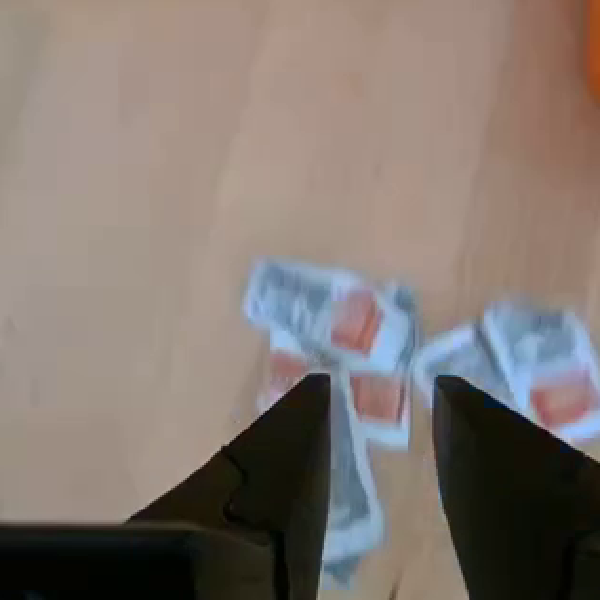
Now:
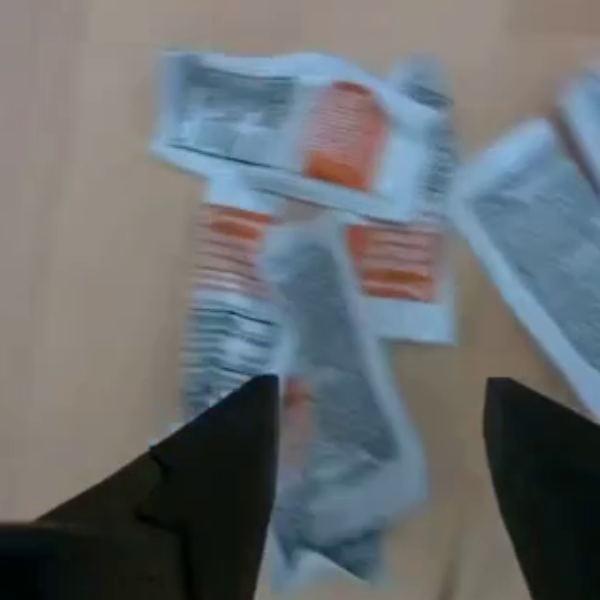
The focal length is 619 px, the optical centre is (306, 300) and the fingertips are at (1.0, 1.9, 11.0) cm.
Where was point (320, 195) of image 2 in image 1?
[338, 354]
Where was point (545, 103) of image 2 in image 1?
[472, 318]
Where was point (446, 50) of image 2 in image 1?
[418, 281]
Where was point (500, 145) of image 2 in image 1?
[443, 339]
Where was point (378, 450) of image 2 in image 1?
[358, 509]
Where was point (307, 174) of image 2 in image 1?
[332, 340]
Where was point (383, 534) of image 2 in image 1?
[360, 560]
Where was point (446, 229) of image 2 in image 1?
[409, 382]
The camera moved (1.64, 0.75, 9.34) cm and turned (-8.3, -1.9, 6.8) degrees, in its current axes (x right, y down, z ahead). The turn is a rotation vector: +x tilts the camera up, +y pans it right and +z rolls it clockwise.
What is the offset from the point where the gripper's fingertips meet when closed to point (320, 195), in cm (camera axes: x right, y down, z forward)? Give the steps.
Same point in image 1: (338, 354)
Lens distortion: small
With the camera's turn undone = (338, 354) rotated by (8.3, 1.9, -6.8) degrees = (359, 259)
Disparity in y = 259 - 195 = 64 px
Pixels from centre = 259 - 300 = -41 px
Depth = (focal length * move down - pixels from centre * move ahead) / disparity = (619 * 0.75 - (-41) * 9.34) / 64 = (464.25 - (-382.94)) / 64 = 847.19 / 64 = 13.2 cm
Right of the camera = (x - centre x) * depth / focal length = (320 - 306) * 13.2 / 619 = 0.3 cm
Down from the camera = (y - centre y) * depth / focal length = (195 - 300) * 13.2 / 619 = -2.2 cm
From the fingertips = (right, down, depth) - fingertips = (0.3, -2.2, 13.2) - (1.0, 1.9, 11.0) = (-0.7, -4.1, 2.2) cm
Would closing now pinch that exact spot? no
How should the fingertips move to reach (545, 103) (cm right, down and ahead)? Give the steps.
Same point in image 1: (472, 318)
Lens distortion: small
With the camera's turn undone = (472, 318) rotated by (8.3, 1.9, -6.8) degrees = (491, 206)
Disparity in y = 206 - 103 = 103 px
Pixels from centre = 206 - 300 = -94 px
Depth = (focal length * move down - pixels from centre * move ahead) / disparity = (619 * 0.75 - (-94) * 9.34) / 103 = (464.25 - (-877.96)) / 103 = 1342.21 / 103 = 13.0 cm
Right of the camera = (x - centre x) * depth / focal length = (545 - 306) * 13.0 / 619 = 5.0 cm
Down from the camera = (y - centre y) * depth / focal length = (103 - 300) * 13.0 / 619 = -4.1 cm
From the fingertips = (right, down, depth) - fingertips = (5.0, -4.1, 13.0) - (1.0, 1.9, 11.0) = (4.0, -6.0, 2.0) cm
Would closing now pinch that exact spot? no
